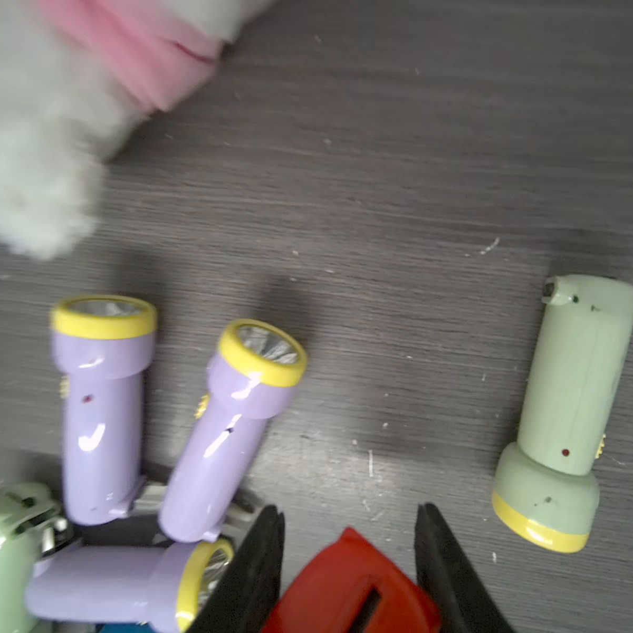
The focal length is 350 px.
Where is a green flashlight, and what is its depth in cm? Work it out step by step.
Pixel: (545, 497)
Opposite edges: (536, 544), (589, 275)
Span in the image = √((589 − 536)² + (544 − 275)²) = 274 px
Real span ≈ 11.9 cm
Distance from the camera = focal length × real span ÷ span in the image = 350 × 11.9 ÷ 274 = 15.2 cm
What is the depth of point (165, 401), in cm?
22.4
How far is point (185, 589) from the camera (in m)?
0.194
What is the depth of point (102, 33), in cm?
11.7
